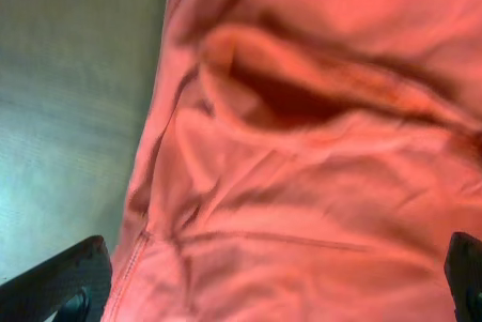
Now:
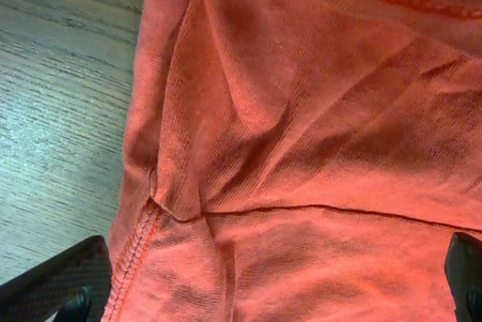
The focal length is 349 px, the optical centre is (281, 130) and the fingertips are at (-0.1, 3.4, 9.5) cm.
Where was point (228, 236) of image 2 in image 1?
[188, 251]
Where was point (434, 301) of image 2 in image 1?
[320, 295]
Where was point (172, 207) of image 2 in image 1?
[156, 234]
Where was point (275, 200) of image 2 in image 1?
[215, 228]
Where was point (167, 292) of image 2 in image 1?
[150, 287]
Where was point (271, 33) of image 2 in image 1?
[211, 138]
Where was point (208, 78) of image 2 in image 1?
[177, 163]
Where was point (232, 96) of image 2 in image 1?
[190, 172]
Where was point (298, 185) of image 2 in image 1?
[228, 218]
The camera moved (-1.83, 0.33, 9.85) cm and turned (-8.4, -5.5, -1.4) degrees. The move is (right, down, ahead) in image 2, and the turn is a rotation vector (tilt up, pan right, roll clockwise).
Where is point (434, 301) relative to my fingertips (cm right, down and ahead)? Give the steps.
Match in image 1: (320, 295)
Lens distortion: small
Without the rotation = (320, 295) rotated by (8.4, 5.5, 1.4) degrees = (348, 239)
Parallax in x = 348 - 434 = -86 px
Pixels from centre = 348 - 281 = 67 px
Depth = (focal length × move right - pixels from centre × move ahead) / parallax = (349 × (-1.83) - 67 × 9.85) / (-86) = (-638.67 - 659.95) / (-86) = -1298.62 / (-86) = 15.1 cm
Right of the camera = (x - centre x) × depth / focal length = (434 - 281) × 15.1 / 349 = 6.6 cm
Down from the camera = (y - centre y) × depth / focal length = (301 - 130) × 15.1 / 349 = 7.4 cm
From the fingertips = (right, down, depth) - fingertips = (6.6, 7.4, 15.1) - (-0.1, 3.4, 9.5) = (6.7, 4.0, 5.6) cm
Between the fingers? no
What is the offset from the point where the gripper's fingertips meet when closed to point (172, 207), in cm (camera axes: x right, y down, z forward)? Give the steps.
Match in image 1: (156, 234)
Lens distortion: small
Without the rotation = (156, 234) rotated by (8.4, 5.5, 1.4) degrees = (194, 176)
Parallax in y = 176 - 207 = -31 px
Pixels from centre = 176 - 130 = 46 px
Depth = (focal length × move down - pixels from centre × move ahead) / parallax = (349 × 0.33 - 46 × 9.85) / (-31) = (115.17 - 453.1) / (-31) = -337.93 / (-31) = 10.9 cm
Right of the camera = (x - centre x) × depth / focal length = (172 - 281) × 10.9 / 349 = -3.4 cm
Down from the camera = (y - centre y) × depth / focal length = (207 - 130) × 10.9 / 349 = 2.4 cm
From the fingertips = (right, down, depth) - fingertips = (-3.4, 2.4, 10.9) - (-0.1, 3.4, 9.5) = (-3.3, -1.0, 1.4) cm
Between the fingers? no
